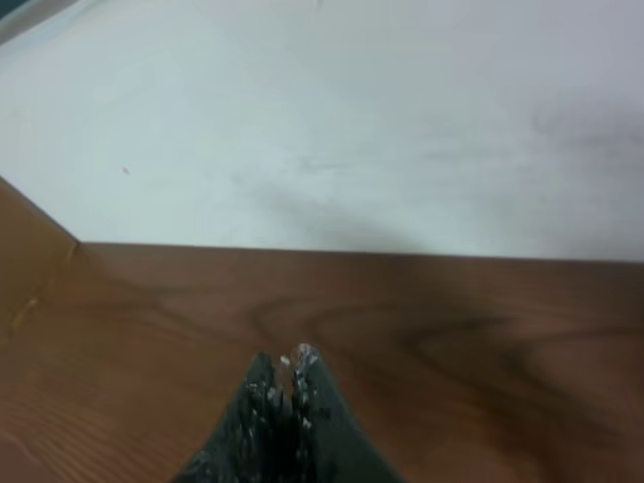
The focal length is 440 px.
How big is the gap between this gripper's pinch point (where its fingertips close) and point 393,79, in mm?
290

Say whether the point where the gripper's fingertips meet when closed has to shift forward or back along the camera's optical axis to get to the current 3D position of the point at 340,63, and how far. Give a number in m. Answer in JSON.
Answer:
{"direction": "forward", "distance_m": 0.239}

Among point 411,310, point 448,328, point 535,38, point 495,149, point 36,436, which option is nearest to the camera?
point 535,38

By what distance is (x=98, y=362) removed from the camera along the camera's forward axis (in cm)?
59.9

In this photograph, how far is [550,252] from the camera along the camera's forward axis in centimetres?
42.8

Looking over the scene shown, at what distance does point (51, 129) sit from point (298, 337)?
1.395 feet

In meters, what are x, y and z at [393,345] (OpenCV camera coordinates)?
(0.070, 0.103, 0.442)

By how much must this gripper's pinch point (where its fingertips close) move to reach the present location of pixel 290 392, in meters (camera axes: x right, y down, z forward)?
(0.005, -0.009, -0.020)

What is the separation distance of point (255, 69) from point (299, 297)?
0.271m

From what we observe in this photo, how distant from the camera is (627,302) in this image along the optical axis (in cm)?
38.6

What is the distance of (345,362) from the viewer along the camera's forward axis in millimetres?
450

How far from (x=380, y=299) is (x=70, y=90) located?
1.372 feet

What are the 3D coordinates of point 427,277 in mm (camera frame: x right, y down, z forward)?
(110, 38, 476)

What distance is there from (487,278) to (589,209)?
4.35 inches

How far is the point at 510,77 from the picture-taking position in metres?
0.304

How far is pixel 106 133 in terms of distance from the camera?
0.507 metres

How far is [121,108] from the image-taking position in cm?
45.8

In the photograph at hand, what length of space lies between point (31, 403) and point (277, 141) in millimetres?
543

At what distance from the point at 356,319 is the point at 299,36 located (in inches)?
11.34

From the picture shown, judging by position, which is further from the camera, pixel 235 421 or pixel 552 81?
pixel 552 81

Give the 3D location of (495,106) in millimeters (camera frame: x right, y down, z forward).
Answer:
(123, -97, 324)

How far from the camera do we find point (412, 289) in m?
0.474

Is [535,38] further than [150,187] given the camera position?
No

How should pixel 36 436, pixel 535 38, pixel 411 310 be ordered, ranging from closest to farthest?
pixel 535 38 → pixel 411 310 → pixel 36 436

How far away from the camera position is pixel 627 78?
283 mm

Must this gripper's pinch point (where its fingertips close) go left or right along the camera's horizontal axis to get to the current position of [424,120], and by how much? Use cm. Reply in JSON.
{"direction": "right", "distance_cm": 9.0}

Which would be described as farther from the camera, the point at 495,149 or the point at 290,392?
the point at 495,149
